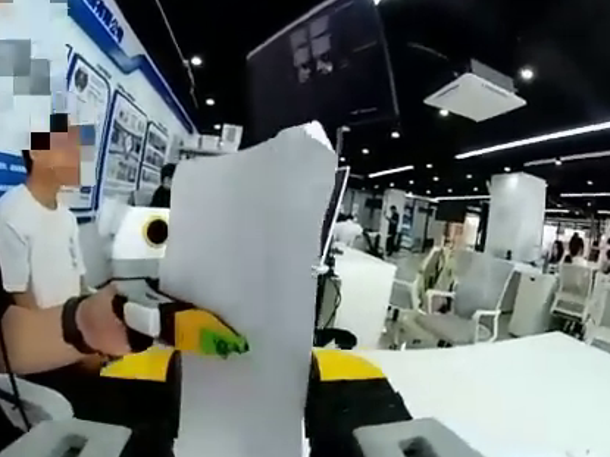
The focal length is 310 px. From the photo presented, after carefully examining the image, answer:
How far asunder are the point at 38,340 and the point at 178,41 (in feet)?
12.607

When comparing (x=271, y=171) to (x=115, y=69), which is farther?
(x=115, y=69)

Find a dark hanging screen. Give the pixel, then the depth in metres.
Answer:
[322, 56], 0.738 metres

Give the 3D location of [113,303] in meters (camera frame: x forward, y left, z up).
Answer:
(0.225, 0.161, -0.068)

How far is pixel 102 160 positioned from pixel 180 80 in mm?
2326

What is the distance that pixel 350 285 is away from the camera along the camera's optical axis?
6.737 ft

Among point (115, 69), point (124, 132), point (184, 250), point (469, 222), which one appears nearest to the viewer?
point (184, 250)

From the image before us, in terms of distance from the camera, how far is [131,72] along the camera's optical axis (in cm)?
232.3

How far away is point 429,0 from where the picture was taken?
6.354 ft

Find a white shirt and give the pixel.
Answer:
[36,244]

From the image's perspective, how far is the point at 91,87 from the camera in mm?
1702

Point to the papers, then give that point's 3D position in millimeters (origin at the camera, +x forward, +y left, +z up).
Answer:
(249, 284), at (193, 35, -36)

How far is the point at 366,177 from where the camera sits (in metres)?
5.455

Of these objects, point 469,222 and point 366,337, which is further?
point 469,222

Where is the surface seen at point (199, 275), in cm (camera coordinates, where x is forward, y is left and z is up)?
(22.3, 7.9, -3.6)

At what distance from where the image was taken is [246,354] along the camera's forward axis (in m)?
0.182

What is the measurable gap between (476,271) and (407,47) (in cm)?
226.1

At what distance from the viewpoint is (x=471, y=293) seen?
2.268 m

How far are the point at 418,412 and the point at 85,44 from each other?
249.4cm

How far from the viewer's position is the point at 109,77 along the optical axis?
6.328ft

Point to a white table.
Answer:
(535,407)
